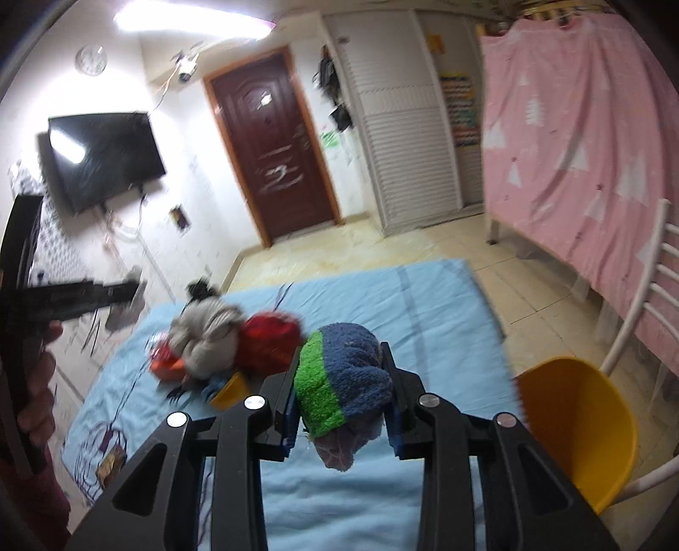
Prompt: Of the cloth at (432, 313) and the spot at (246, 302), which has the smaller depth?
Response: The cloth at (432, 313).

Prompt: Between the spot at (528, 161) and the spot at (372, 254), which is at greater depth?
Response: The spot at (372, 254).

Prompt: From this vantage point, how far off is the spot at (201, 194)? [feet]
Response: Approx. 6.8 feet.

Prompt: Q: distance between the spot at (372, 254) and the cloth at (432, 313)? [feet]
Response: Approx. 5.9 feet.

